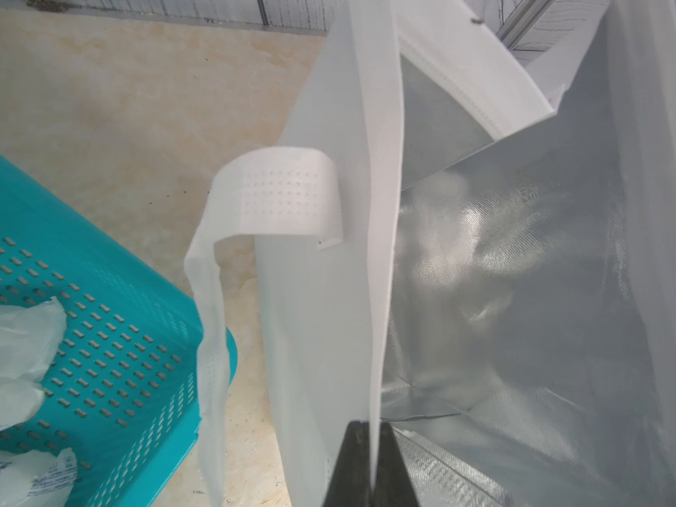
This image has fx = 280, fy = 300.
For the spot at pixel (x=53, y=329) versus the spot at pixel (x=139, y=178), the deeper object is the spot at pixel (x=139, y=178).
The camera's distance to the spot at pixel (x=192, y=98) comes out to 35.3 cm.
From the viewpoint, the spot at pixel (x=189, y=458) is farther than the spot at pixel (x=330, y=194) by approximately 18.4 cm.
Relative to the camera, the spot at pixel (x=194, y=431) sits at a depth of 18.9 cm.
